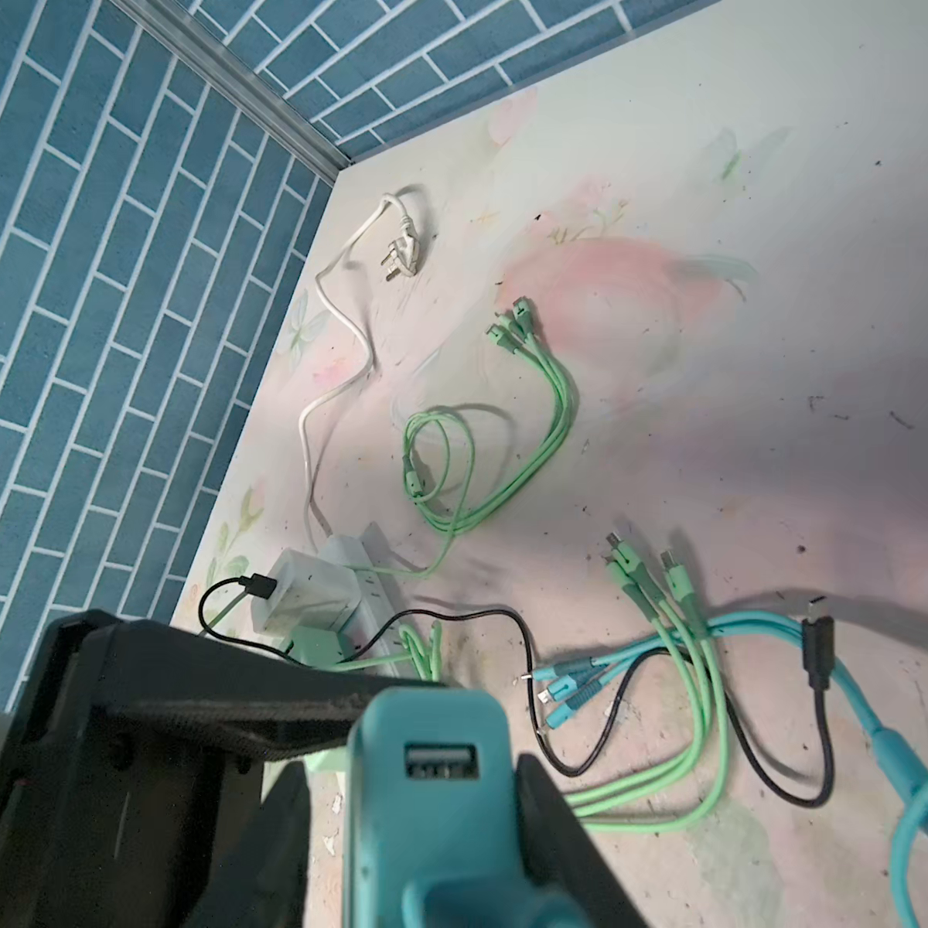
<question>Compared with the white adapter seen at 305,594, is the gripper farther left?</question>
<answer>No.</answer>
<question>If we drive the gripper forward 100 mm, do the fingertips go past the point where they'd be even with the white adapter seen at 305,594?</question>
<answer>No.</answer>
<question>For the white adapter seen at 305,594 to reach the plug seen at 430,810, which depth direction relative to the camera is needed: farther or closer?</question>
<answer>Closer.</answer>
